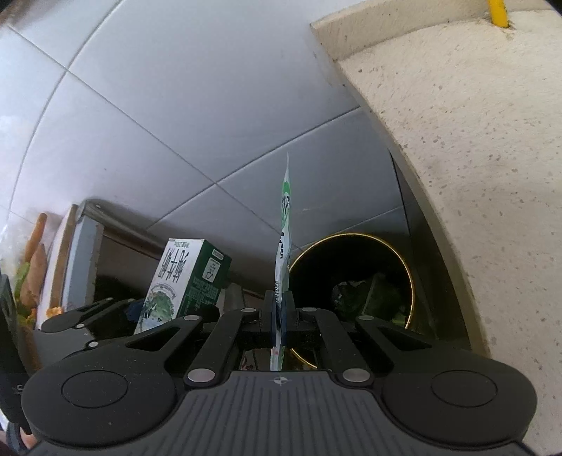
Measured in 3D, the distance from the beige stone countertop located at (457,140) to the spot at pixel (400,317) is 442 mm.
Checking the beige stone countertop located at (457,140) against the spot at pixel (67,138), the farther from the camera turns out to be the spot at pixel (67,138).
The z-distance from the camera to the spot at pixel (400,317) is 473 mm.
